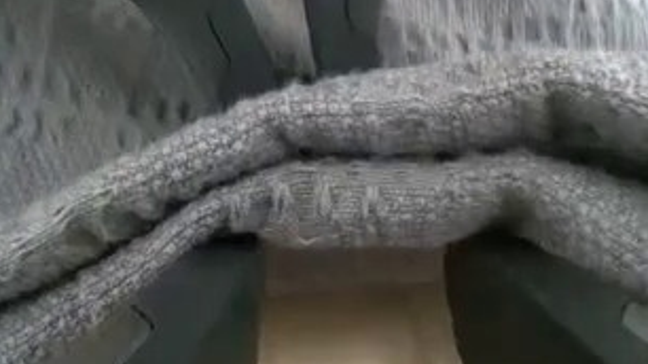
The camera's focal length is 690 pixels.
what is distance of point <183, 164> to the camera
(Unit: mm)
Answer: 101 mm.
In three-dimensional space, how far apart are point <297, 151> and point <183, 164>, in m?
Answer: 0.017 m.
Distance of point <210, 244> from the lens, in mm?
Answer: 94 mm.
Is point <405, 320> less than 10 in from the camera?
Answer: Yes.
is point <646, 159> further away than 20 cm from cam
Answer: No.
